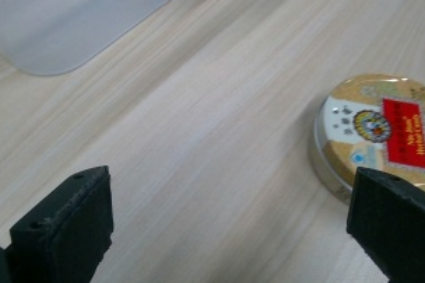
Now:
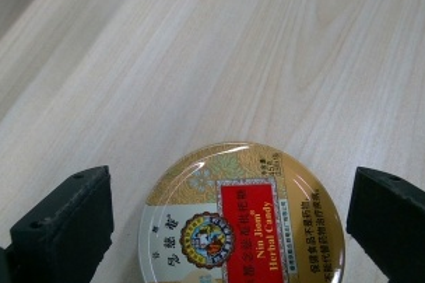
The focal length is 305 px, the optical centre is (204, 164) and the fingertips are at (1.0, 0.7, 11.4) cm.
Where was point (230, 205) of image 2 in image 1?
[389, 110]
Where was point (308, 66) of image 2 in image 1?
out of view
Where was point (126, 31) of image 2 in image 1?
[296, 10]
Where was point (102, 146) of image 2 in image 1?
[275, 74]
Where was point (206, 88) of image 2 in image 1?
[354, 55]
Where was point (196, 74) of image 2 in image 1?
[347, 45]
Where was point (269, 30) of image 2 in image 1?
[404, 28]
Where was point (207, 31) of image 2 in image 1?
[357, 20]
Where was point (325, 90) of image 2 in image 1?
out of view
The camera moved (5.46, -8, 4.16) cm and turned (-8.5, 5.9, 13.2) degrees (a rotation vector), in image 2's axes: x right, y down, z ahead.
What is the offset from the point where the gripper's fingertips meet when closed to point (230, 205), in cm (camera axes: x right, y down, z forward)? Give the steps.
Same point in image 1: (389, 110)
Lens distortion: small
Without the rotation = (389, 110) rotated by (8.5, -5.9, -13.2) degrees = (334, 29)
Shift in y = 29 - 205 = -176 px
Pixels from centre = 29 - 164 = -135 px
Depth = (focal length × move down - pixels from centre × move ahead) / shift = (305 × (-8) - (-135) × 4.16) / (-176) = (-2440 - (-561.6)) / (-176) = -1878.4 / (-176) = 10.7 cm
Right of the camera = (x - centre x) × depth / focal length = (230 - 204) × 10.7 / 305 = 0.9 cm
Down from the camera = (y - centre y) × depth / focal length = (205 - 164) × 10.7 / 305 = 1.4 cm
Offset = (right, down, depth) - fingertips = (0.9, 1.4, 10.7) - (1.0, 0.7, 11.4) = (-0.1, 0.7, -0.7) cm
Is that point where the fingertips would close? yes
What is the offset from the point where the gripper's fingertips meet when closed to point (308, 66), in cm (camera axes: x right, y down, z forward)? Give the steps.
Same point in image 1: out of view, so can't triangulate
Depth by eye ≈ 15.3 cm
Right of the camera = (x - centre x) × depth / focal length = (308 - 204) × 15.3 / 305 = 5.2 cm
Down from the camera = (y - centre y) × depth / focal length = (66 - 164) × 15.3 / 305 = -4.9 cm
Offset = (right, down, depth) - fingertips = (5.2, -4.9, 15.3) - (1.0, 0.7, 11.4) = (4.2, -5.6, 3.9) cm
Is that point where the fingertips would close? no
